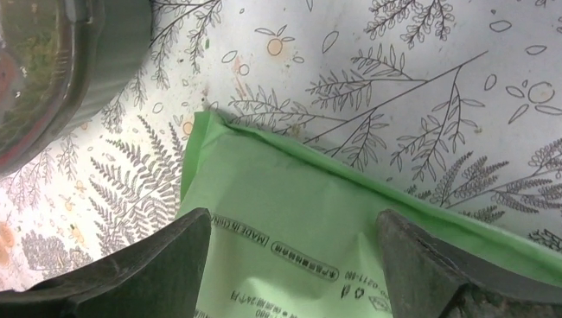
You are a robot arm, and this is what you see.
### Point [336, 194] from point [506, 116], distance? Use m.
About 0.073 m.

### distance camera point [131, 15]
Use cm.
Looks like 19.7 cm.

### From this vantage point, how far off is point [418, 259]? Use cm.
9.7 cm or so.

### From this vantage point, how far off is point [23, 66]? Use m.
0.167 m.

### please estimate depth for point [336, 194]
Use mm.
About 158 mm from the camera.

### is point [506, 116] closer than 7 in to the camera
Yes.

